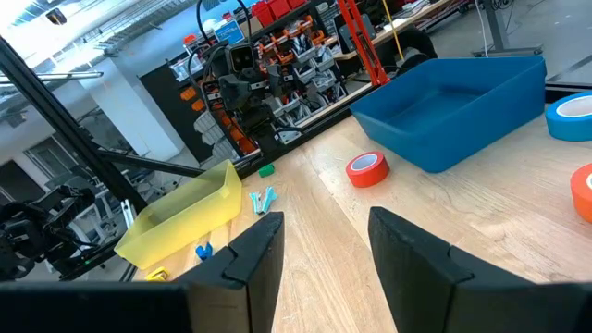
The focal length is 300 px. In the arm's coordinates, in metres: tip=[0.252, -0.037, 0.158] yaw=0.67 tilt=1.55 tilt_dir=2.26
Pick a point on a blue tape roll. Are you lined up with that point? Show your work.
Blue tape roll: pixel (570, 110)
Where the gripper would land if lowered straight down: below the picture
Offset right in the picture ≈ 0.244 m
Offset up in the picture ≈ 0.228 m
Picture right, in the arm's axes = (cos(yaw), sin(yaw)) = (cos(0.67), sin(0.67)) = (0.784, 0.621)
Picture up, in the arm's axes = (-sin(yaw), cos(yaw)) = (-0.621, 0.784)
Move = offset right × picture right + offset up × picture up = 0.244 × (0.784, 0.621) + 0.228 × (-0.621, 0.784) = (0.050, 0.330) m
Target = tip + move = (0.252, -0.037) + (0.050, 0.330) = (0.302, 0.293) m
Length of the move = √(0.050² + 0.330²) = 0.334 m
Lined up (within 0.02 m)? 0.334 ≥ 0.02, so no
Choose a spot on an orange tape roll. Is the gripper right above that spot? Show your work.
Orange tape roll: pixel (366, 170)
Where the gripper would land if lowered straight down: below the picture
Offset right in the picture ≈ 0.023 m
Offset up in the picture ≈ 0.302 m
Picture right, in the arm's axes = (cos(yaw), sin(yaw)) = (cos(0.67), sin(0.67)) = (0.784, 0.621)
Picture up, in the arm's axes = (-sin(yaw), cos(yaw)) = (-0.621, 0.784)
Move = offset right × picture right + offset up × picture up = 0.023 × (0.784, 0.621) + 0.302 × (-0.621, 0.784) = (-0.170, 0.251) m
Target = tip + move = (0.252, -0.037) + (-0.170, 0.251) = (0.082, 0.214) m
Length of the move = √((-0.170)² + 0.251²) = 0.303 m
Lined up (within 0.02 m)? 0.303 ≥ 0.02, so no
